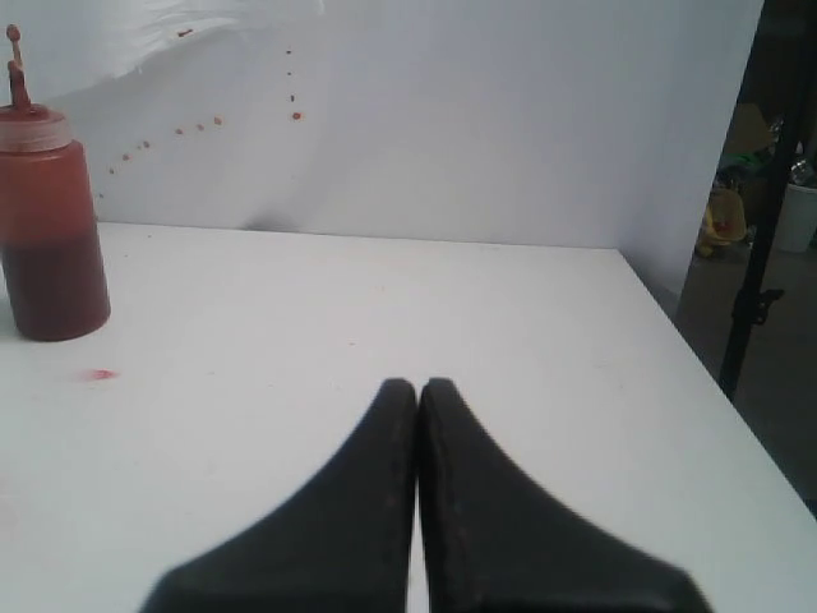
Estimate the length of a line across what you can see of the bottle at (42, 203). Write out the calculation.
True size: about 22.6 cm
Opposite edges: (17, 50), (65, 340)
Apparent size = sqrt((65 - 17)^2 + (340 - 50)^2) = 294 px
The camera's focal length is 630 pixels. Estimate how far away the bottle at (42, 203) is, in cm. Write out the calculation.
Depth = focal length * true size / apparent size = 630 * 22.6 / 294 = 48.4 cm
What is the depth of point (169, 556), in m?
0.334
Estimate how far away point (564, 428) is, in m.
0.444
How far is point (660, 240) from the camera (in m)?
0.726
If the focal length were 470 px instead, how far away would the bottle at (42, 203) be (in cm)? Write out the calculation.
Depth = focal length * true size / apparent size = 470 * 22.6 / 294 = 36.1 cm
